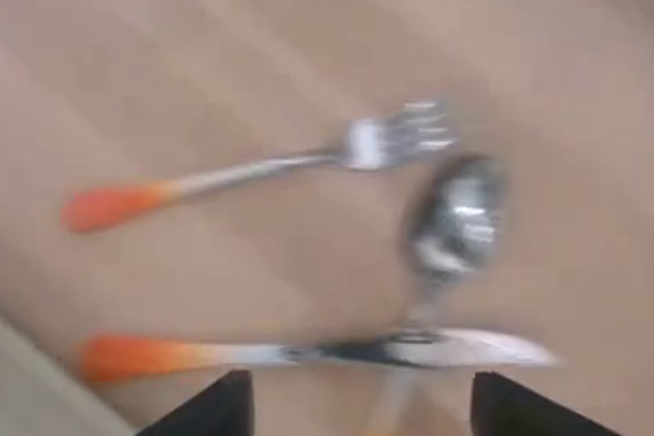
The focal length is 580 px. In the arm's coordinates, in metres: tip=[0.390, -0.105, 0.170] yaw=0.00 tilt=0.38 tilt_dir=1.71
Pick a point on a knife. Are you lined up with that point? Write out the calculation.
Knife: pixel (319, 351)
Spot straight below the gripper: (361, 342)
Gap right in the picture ≈ -0.021 m
Gap up in the picture ≈ -0.004 m
Picture right, in the arm's axes = (cos(yaw), sin(yaw)) = (cos(0.00), sin(0.00)) = (1.000, 0.000)
Picture up, in the arm's axes = (-sin(yaw), cos(yaw)) = (0.000, 1.000)
Move = gap right * picture right + gap up * picture up = -0.021 * (1.000, 0.000) + (-0.004) * (0.000, 1.000) = (-0.021, -0.004) m
Target = tip + move = (0.390, -0.105) + (-0.021, -0.004) = (0.369, -0.109) m
Length of the move = sqrt((-0.021)^2 + (-0.004)^2) = 0.021 m
Lined up (within 0.02 m)? 0.021 >= 0.02, so no
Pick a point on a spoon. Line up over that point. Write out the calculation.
Spoon: pixel (440, 238)
Spot straight below the gripper: (361, 342)
Gap right in the picture ≈ 0.038 m
Gap up in the picture ≈ 0.051 m
Picture right, in the arm's axes = (cos(yaw), sin(yaw)) = (cos(0.00), sin(0.00)) = (1.000, 0.000)
Picture up, in the arm's axes = (-sin(yaw), cos(yaw)) = (0.000, 1.000)
Move = gap right * picture right + gap up * picture up = 0.038 * (1.000, 0.000) + 0.051 * (0.000, 1.000) = (0.038, 0.051) m
Target = tip + move = (0.390, -0.105) + (0.038, 0.051) = (0.428, -0.054) m
Length of the move = sqrt(0.038^2 + 0.051^2) = 0.064 m
Lined up before the move (within 0.02 m)? 0.064 >= 0.02, so no
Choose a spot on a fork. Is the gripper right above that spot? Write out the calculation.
Fork: pixel (266, 167)
Spot straight below the gripper: (361, 342)
Gap right in the picture ≈ -0.047 m
Gap up in the picture ≈ 0.087 m
Picture right, in the arm's axes = (cos(yaw), sin(yaw)) = (cos(0.00), sin(0.00)) = (1.000, 0.000)
Picture up, in the arm's axes = (-sin(yaw), cos(yaw)) = (0.000, 1.000)
Move = gap right * picture right + gap up * picture up = -0.047 * (1.000, 0.000) + 0.087 * (0.000, 1.000) = (-0.047, 0.087) m
Target = tip + move = (0.390, -0.105) + (-0.047, 0.087) = (0.343, -0.018) m
Length of the move = sqrt((-0.047)^2 + 0.087^2) = 0.099 m
Lined up (within 0.02 m)? 0.099 >= 0.02, so no
